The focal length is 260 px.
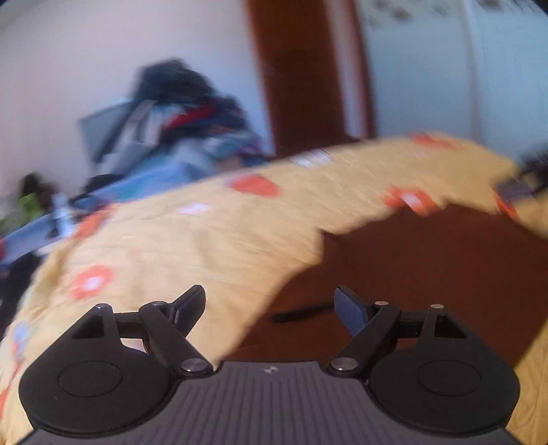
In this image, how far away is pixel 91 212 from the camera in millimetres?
744

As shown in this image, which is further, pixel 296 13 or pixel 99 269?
pixel 296 13

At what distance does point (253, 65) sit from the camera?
2.013 meters

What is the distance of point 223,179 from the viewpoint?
643 mm

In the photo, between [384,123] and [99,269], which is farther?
[384,123]

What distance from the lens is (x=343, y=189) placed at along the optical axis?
479mm

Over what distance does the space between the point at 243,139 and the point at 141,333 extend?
203.6 centimetres

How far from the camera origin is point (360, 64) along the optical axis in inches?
49.62

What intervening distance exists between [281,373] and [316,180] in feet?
1.657

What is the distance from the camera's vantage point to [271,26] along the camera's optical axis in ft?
6.146

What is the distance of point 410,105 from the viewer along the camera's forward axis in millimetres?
1099

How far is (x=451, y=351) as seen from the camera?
55mm

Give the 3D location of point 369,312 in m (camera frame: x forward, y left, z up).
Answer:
(0.101, -0.042, -0.036)

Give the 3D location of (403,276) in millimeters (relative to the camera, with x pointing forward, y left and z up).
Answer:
(257, -149, -54)

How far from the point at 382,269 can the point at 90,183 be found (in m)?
1.991

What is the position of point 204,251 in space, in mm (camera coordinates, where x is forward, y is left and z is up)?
(374, 100, -35)

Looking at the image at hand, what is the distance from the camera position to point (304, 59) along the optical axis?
2.111 m

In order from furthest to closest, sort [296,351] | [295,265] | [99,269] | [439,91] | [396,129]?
[396,129] → [439,91] → [99,269] → [295,265] → [296,351]

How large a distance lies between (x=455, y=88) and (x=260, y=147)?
1.751 metres

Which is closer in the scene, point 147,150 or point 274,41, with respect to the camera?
point 147,150

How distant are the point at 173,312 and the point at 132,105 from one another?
6.485 feet

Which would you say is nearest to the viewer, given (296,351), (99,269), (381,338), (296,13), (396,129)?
(381,338)

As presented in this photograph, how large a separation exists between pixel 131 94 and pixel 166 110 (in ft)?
1.245
